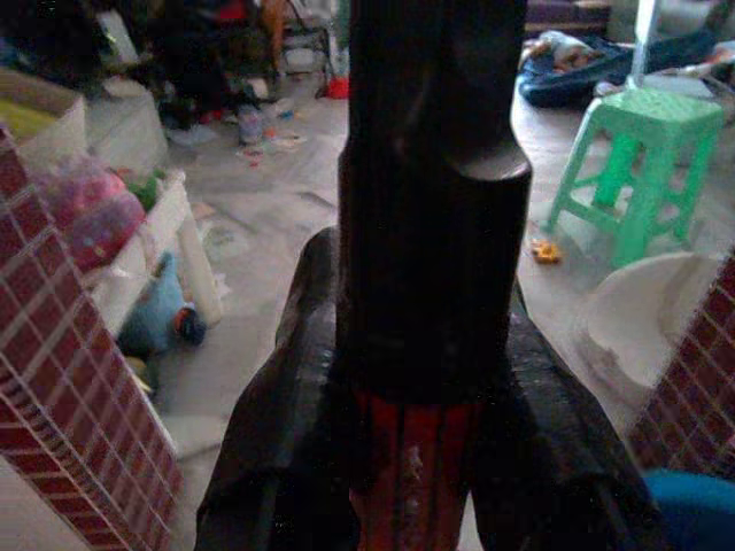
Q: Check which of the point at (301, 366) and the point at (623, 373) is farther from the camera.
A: the point at (623, 373)
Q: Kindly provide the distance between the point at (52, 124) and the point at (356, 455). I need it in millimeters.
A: 1006mm
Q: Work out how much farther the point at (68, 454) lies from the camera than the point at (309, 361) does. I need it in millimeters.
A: 494mm
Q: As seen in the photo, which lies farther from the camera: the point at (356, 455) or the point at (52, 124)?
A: the point at (52, 124)
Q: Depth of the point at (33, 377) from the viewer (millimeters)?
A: 508mm
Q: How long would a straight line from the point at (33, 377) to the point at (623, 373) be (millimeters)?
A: 970mm
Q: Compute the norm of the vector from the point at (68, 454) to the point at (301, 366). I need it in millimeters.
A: 638mm
